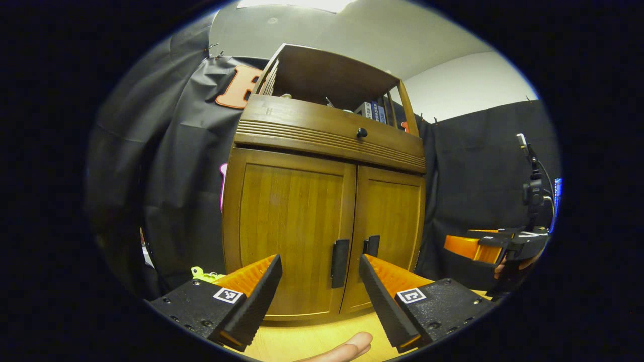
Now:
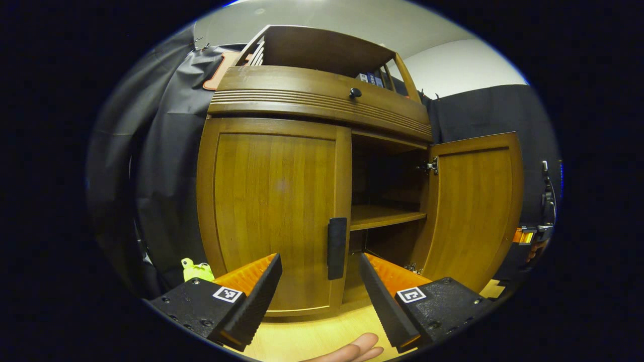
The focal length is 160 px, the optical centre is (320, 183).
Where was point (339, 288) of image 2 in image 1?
[340, 296]
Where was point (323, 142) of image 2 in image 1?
[333, 177]
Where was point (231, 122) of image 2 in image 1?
[256, 154]
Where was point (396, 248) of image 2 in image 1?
hidden
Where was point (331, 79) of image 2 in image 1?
[342, 117]
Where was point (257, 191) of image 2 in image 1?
[278, 216]
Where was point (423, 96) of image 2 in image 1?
[421, 120]
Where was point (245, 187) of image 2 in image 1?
[268, 213]
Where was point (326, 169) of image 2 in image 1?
[334, 200]
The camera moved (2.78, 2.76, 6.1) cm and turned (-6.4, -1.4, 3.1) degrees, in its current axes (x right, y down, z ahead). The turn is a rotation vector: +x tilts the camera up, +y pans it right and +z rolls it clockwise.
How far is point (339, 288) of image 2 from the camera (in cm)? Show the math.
Same point in image 1: (340, 296)
Lens distortion: too large to triangulate
Depth by eye ≈ 27.6 cm
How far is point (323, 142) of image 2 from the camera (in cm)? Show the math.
Same point in image 1: (333, 177)
Lens distortion: too large to triangulate
Depth by eye ≈ 26.8 cm
